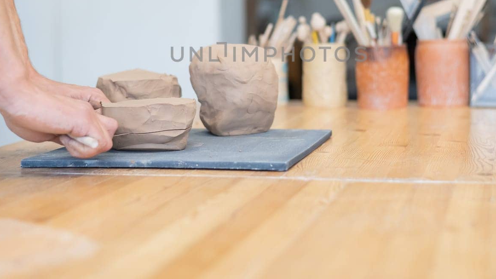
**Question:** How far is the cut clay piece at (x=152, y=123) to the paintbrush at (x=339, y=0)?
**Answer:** Looks like 0.55 m.

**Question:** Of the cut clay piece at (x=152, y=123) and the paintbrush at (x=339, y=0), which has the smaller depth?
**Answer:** the cut clay piece

